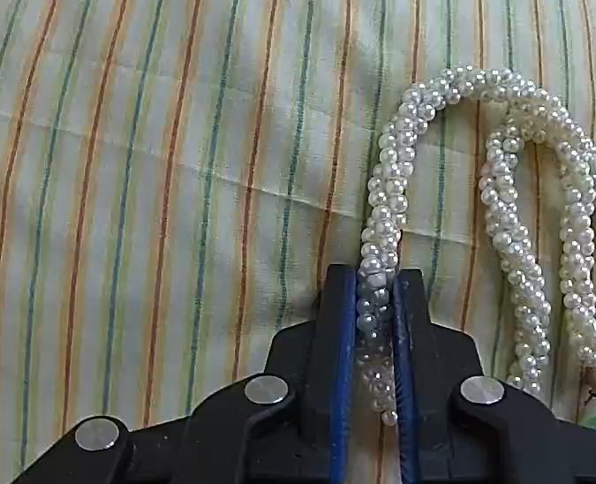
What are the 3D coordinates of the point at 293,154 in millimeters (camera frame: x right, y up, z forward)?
(-1, 19, 118)

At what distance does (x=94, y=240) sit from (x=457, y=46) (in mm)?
98

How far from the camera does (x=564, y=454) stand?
2.56 inches

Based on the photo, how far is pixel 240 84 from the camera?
0.386 ft

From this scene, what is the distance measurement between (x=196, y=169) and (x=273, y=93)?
24 millimetres

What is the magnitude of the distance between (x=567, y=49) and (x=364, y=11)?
0.060 meters

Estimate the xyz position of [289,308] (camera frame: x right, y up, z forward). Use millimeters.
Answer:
(-2, -14, 117)

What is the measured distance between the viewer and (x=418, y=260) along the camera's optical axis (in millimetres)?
121

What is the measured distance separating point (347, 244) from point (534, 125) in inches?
2.20

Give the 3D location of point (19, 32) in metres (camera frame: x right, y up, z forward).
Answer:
(-0.068, 0.046, 0.110)

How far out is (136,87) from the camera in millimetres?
114

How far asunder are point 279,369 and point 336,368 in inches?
0.41

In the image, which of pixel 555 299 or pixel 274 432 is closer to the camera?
pixel 274 432

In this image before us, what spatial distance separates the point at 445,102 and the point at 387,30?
0.075ft

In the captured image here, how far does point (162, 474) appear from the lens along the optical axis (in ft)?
0.239

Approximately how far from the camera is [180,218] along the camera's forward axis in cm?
11.4

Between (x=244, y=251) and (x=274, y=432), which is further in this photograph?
(x=244, y=251)

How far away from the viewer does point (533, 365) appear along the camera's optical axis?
4.75 inches

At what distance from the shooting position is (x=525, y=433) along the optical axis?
2.77 inches

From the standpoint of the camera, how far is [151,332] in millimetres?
112

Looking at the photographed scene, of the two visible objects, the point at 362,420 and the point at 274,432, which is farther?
the point at 362,420
